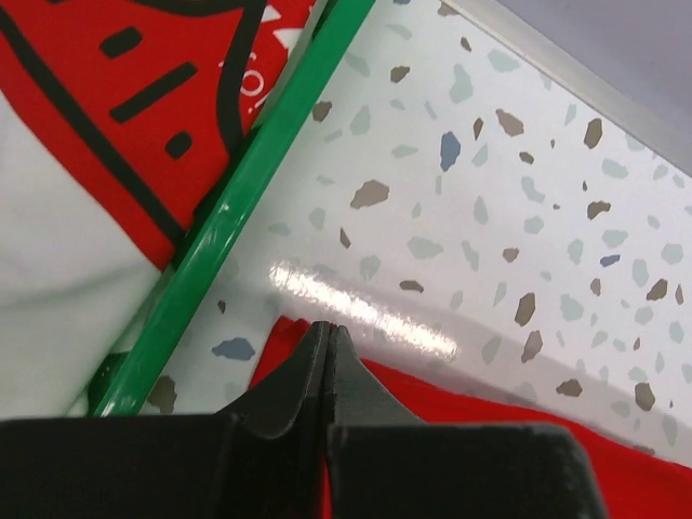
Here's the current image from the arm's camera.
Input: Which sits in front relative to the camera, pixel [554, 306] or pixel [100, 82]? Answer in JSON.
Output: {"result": "pixel [100, 82]"}
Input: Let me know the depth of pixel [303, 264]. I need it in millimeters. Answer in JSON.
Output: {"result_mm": 212}
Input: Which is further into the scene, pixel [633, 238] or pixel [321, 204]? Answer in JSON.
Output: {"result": "pixel [633, 238]"}
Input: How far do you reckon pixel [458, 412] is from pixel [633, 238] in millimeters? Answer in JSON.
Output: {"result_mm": 164}
